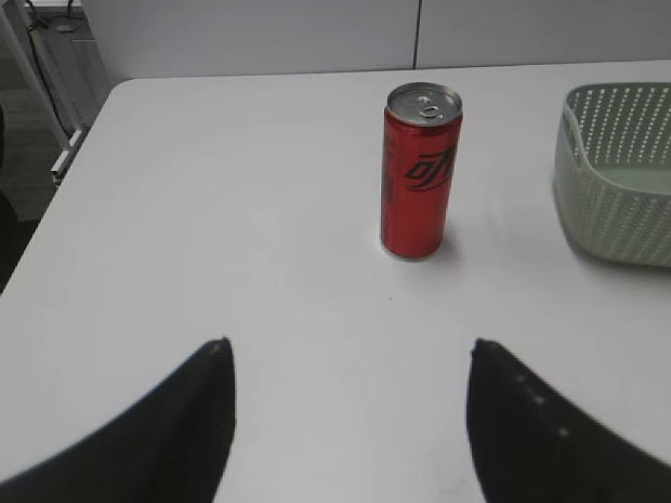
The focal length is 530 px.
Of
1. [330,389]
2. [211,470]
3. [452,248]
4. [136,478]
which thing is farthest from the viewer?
[452,248]

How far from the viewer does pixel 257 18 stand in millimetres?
630

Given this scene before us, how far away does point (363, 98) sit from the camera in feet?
2.11

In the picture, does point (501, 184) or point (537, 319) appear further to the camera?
point (501, 184)

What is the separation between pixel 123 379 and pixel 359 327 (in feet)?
0.57

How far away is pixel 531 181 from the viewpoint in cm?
53.1

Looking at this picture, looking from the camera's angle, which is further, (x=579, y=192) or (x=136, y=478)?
(x=579, y=192)

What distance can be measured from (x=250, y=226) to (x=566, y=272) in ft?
0.91

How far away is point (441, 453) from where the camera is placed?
34.1 centimetres

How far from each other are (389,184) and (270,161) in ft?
0.61

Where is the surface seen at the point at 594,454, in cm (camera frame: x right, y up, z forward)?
(3.6, -2.8, 7.5)

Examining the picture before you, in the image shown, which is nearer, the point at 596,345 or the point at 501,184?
the point at 596,345

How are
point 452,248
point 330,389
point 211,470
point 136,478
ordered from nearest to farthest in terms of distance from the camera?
point 136,478
point 211,470
point 330,389
point 452,248

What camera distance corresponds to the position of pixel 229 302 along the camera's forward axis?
42.8 cm

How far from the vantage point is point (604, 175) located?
1.671 feet

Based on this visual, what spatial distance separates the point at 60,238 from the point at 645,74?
0.71m

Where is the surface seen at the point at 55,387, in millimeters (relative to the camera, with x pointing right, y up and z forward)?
(-194, -94, 375)

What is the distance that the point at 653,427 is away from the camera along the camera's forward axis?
0.35 m

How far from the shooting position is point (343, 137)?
1.929ft

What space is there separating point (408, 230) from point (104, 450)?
0.37 meters

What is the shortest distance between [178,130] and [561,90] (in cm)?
46.2

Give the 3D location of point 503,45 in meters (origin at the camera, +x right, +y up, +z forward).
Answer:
(0.213, 0.261, 0.670)

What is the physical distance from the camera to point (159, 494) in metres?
0.08
